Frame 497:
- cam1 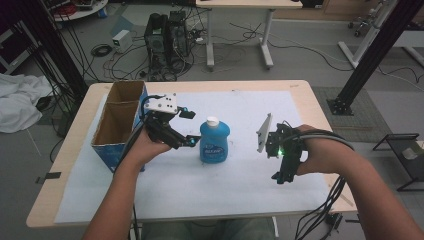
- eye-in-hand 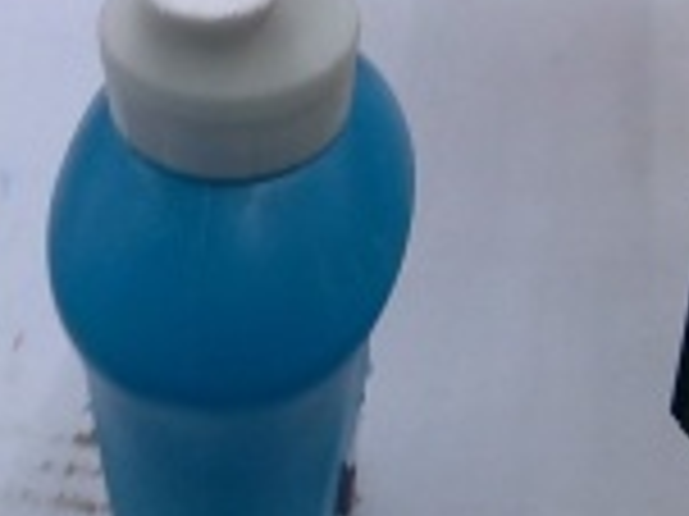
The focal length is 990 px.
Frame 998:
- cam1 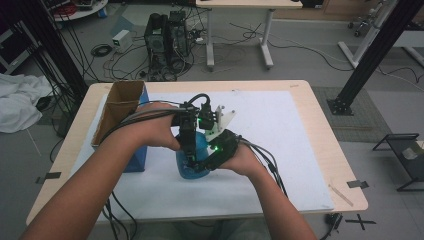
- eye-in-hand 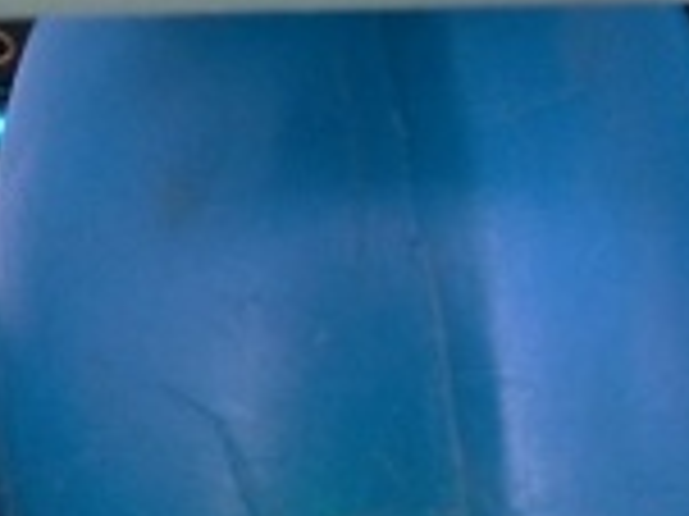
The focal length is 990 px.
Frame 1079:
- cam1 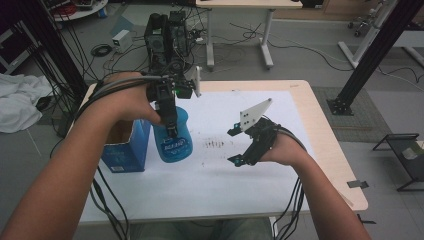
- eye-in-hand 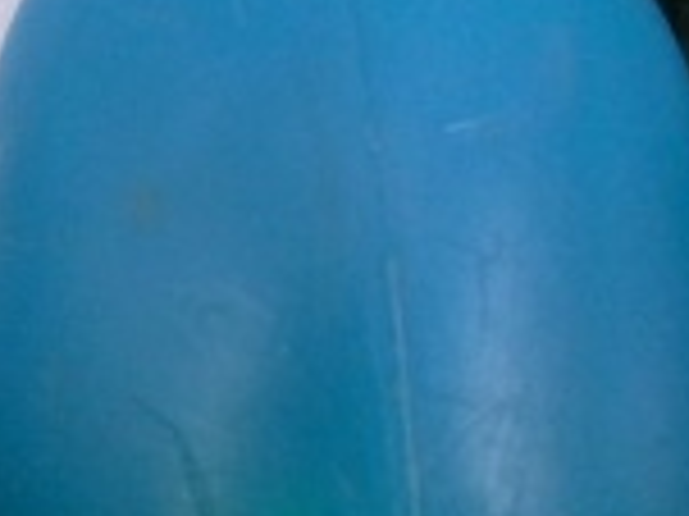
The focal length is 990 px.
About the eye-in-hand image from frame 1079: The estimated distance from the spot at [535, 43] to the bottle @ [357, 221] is 2 cm.
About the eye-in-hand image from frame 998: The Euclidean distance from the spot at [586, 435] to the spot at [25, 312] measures 4 cm.
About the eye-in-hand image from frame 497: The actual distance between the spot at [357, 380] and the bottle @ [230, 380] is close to 3 cm.
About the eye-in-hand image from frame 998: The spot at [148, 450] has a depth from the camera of 6 cm.
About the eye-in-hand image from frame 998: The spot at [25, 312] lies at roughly 7 cm from the camera.
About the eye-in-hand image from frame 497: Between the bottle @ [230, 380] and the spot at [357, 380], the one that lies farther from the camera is the spot at [357, 380].
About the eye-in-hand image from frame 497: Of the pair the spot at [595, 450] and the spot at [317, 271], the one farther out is the spot at [595, 450].
